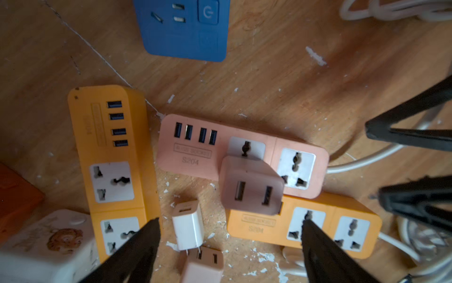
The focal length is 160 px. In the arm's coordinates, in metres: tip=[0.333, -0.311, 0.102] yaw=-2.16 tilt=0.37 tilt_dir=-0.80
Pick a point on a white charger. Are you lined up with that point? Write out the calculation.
White charger: at (187, 227)
Where the gripper would land: (222, 177)
Error right in the image ~ -0.036 m
Error up in the image ~ -0.040 m
Image right, in the arm's axes = (cos(yaw), sin(yaw)) = (cos(-2.16), sin(-2.16)) = (-0.556, -0.831)
Image up, in the arm's axes = (-sin(yaw), cos(yaw)) = (0.831, -0.556)
Move = error right * image right + error up * image up = -0.036 * (-0.556, -0.831) + (-0.040) * (0.831, -0.556) = (-0.013, 0.052) m
Target = tip + move = (0.333, -0.311) + (-0.013, 0.052) = (0.320, -0.259) m
Length of the move = sqrt((-0.013)**2 + 0.052**2) = 0.054 m
Lined up (within 0.02 m)? 0.054 >= 0.02, so no
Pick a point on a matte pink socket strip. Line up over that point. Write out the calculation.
Matte pink socket strip: at (195, 147)
Where the gripper would land: (222, 177)
Error right in the image ~ -0.025 m
Error up in the image ~ 0.037 m
Image right, in the arm's axes = (cos(yaw), sin(yaw)) = (cos(-2.16), sin(-2.16)) = (-0.556, -0.831)
Image up, in the arm's axes = (-sin(yaw), cos(yaw)) = (0.831, -0.556)
Move = error right * image right + error up * image up = -0.025 * (-0.556, -0.831) + 0.037 * (0.831, -0.556) = (0.045, 0.000) m
Target = tip + move = (0.333, -0.311) + (0.045, 0.000) = (0.378, -0.311) m
Length of the move = sqrt(0.045**2 + 0.000**2) = 0.045 m
Lined up to begin with (within 0.02 m)? 0.045 >= 0.02, so no
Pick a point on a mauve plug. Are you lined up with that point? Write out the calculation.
Mauve plug: at (251, 186)
Where the gripper would land: (222, 177)
Error right in the image ~ 0.016 m
Error up in the image ~ 0.020 m, ignoring height (the point only appears below the landing spot because of the viewpoint)
Image right, in the arm's axes = (cos(yaw), sin(yaw)) = (cos(-2.16), sin(-2.16)) = (-0.556, -0.831)
Image up, in the arm's axes = (-sin(yaw), cos(yaw)) = (0.831, -0.556)
Move = error right * image right + error up * image up = 0.016 * (-0.556, -0.831) + 0.020 * (0.831, -0.556) = (0.008, -0.024) m
Target = tip + move = (0.333, -0.311) + (0.008, -0.024) = (0.341, -0.335) m
Length of the move = sqrt(0.008**2 + (-0.024)**2) = 0.025 m
Lined up (within 0.02 m)? 0.025 >= 0.02, so no
